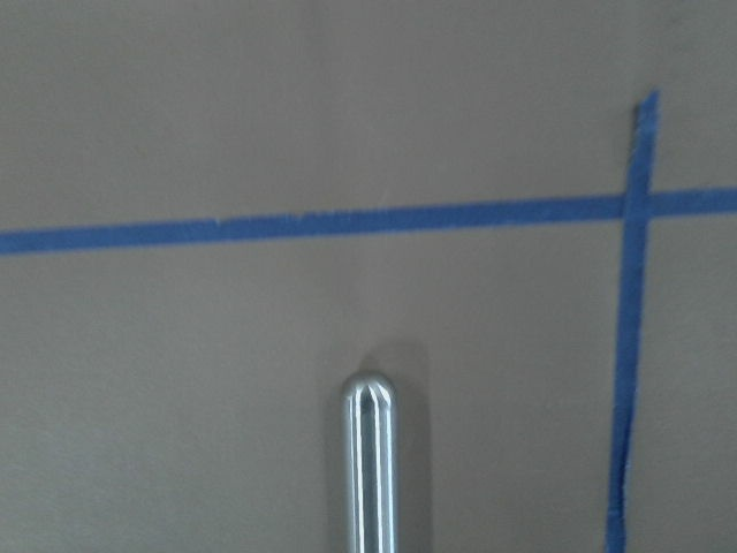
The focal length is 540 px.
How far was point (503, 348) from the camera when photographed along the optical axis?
0.23 m

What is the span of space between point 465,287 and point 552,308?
37mm

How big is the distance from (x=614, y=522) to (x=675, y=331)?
9.3cm

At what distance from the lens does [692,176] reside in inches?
8.05

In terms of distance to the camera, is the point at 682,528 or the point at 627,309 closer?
the point at 627,309

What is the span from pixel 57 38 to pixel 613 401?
26.9 cm

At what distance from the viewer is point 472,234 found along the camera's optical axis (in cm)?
21.5

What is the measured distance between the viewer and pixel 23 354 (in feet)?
0.79

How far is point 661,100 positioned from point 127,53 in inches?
7.99

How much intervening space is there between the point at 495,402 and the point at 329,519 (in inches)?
3.79

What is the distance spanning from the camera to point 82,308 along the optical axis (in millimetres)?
234

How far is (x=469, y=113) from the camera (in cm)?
20.4

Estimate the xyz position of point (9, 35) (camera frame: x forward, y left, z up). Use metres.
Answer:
(0.207, 0.140, 0.095)

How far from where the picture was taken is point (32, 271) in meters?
0.23

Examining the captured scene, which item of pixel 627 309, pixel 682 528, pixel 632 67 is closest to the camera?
pixel 632 67

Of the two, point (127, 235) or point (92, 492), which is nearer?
point (127, 235)

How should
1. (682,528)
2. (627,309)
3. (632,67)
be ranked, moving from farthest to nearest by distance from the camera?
(682,528) > (627,309) > (632,67)

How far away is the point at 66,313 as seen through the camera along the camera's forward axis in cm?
23.5

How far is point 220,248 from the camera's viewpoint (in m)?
0.22

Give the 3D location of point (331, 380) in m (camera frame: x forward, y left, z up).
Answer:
(0.235, 0.017, -0.044)

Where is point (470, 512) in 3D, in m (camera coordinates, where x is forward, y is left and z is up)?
(0.246, -0.046, -0.107)

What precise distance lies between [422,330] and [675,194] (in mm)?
112
